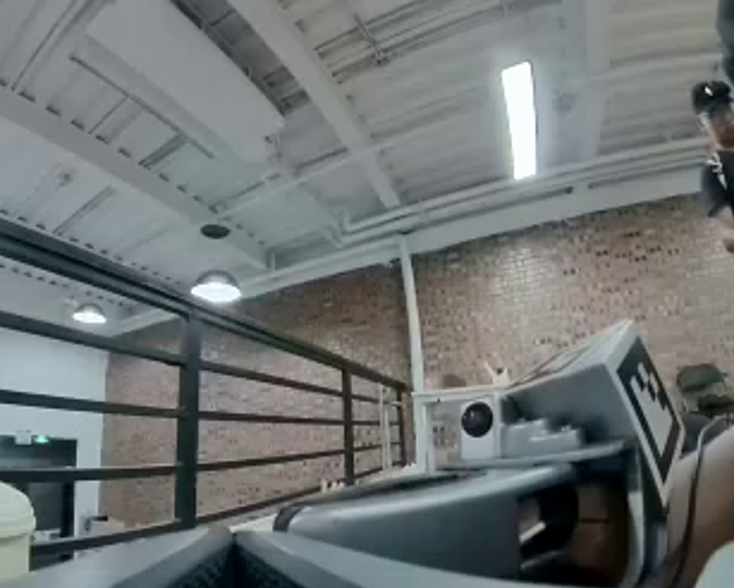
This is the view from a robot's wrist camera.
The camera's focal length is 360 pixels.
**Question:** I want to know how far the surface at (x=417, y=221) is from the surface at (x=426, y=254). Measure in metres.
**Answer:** About 0.52 m

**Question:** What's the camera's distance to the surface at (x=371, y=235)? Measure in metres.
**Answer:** About 4.87 m

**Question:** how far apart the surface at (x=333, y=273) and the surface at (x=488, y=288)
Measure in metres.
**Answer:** About 2.10 m

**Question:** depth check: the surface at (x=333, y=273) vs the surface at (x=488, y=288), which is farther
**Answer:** The surface at (x=333, y=273)

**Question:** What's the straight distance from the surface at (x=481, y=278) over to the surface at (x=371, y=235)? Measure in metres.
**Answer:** About 1.45 m

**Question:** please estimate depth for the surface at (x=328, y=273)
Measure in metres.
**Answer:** About 5.31 m

